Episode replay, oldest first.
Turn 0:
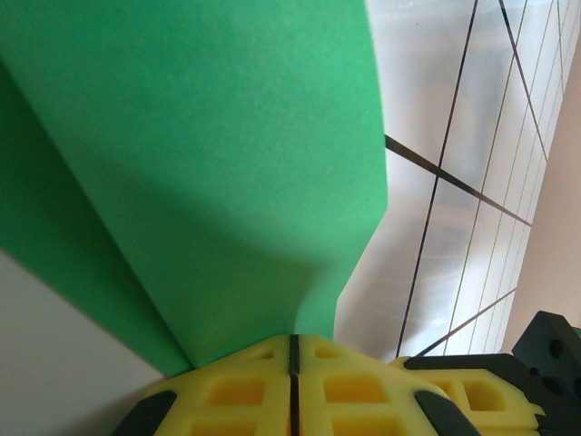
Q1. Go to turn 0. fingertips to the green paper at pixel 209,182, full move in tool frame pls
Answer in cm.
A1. Roughly 1.5 cm left, 5.0 cm up and 0.9 cm back.

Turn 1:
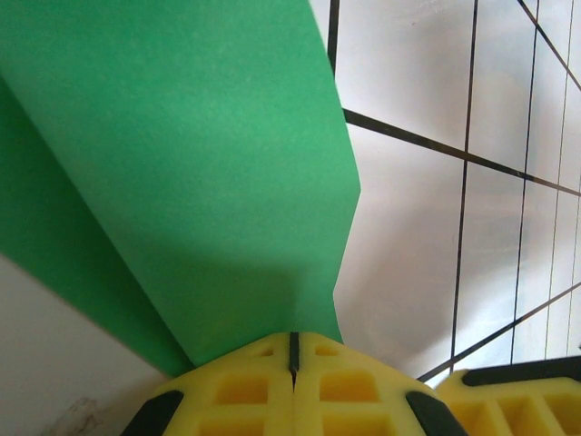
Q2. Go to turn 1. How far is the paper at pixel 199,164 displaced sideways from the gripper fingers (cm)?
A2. Roughly 1.9 cm left.

